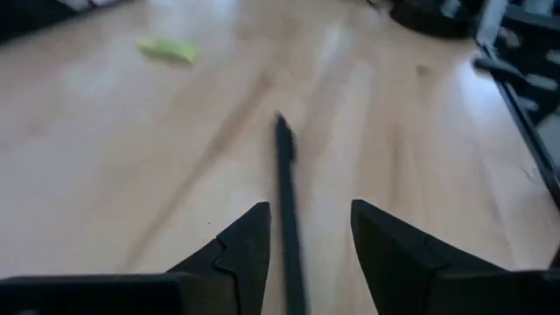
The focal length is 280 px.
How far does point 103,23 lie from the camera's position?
28.1cm

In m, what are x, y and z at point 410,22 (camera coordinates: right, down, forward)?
(0.183, -0.197, 0.400)

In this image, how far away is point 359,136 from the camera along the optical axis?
0.712 ft

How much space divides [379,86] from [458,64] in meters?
0.149

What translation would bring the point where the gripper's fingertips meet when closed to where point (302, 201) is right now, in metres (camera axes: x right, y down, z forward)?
(0.002, 0.005, 0.057)

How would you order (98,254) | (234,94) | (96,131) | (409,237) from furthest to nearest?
(234,94), (96,131), (98,254), (409,237)

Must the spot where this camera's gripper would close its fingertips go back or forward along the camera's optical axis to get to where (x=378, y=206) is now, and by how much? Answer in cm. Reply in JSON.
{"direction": "forward", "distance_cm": 6.3}

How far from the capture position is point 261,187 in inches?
6.65

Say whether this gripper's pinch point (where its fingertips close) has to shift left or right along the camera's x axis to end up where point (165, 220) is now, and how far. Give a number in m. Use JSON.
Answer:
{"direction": "left", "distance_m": 0.070}

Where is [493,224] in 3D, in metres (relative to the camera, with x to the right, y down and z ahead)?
(0.133, 0.040, 0.177)

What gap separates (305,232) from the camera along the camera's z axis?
0.153 metres

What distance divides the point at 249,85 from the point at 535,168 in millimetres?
242

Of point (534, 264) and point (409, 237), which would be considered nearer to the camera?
point (409, 237)

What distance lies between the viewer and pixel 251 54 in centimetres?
28.2

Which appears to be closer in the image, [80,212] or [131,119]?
[80,212]

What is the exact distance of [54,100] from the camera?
0.634 ft

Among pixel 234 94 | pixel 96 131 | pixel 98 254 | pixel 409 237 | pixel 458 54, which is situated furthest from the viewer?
pixel 458 54

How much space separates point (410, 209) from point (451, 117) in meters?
0.132

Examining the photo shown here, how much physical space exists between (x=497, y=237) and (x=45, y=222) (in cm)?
24.8

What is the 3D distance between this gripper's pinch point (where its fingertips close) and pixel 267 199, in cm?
5.7

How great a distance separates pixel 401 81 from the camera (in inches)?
11.45

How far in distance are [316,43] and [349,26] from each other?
0.291 ft

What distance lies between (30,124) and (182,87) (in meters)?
0.100

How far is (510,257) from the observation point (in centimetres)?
16.1

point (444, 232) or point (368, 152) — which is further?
point (368, 152)

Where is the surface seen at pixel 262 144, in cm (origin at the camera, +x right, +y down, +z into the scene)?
(-1.4, -1.1, 19.4)

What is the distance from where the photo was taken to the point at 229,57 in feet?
0.889
